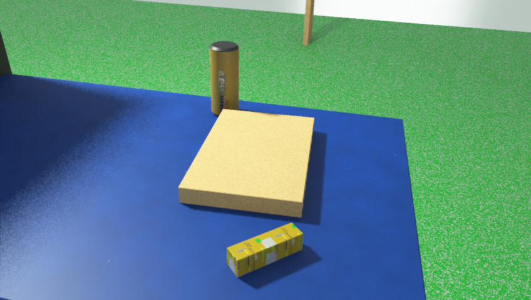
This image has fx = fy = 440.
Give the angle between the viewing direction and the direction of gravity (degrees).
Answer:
60°
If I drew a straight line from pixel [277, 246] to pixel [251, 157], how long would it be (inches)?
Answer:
8 inches
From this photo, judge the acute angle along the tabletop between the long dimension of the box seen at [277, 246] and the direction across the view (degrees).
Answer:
32°
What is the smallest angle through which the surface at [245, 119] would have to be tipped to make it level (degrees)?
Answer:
0°
